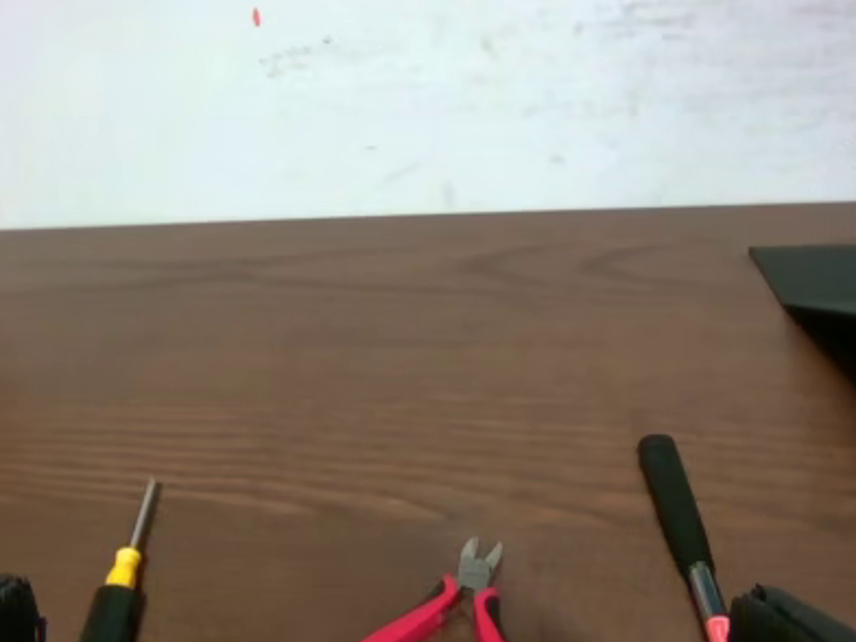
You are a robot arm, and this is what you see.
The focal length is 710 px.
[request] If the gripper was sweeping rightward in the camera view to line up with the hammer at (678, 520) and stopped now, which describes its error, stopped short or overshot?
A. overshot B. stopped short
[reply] B
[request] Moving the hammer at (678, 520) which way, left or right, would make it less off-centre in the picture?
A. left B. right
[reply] A
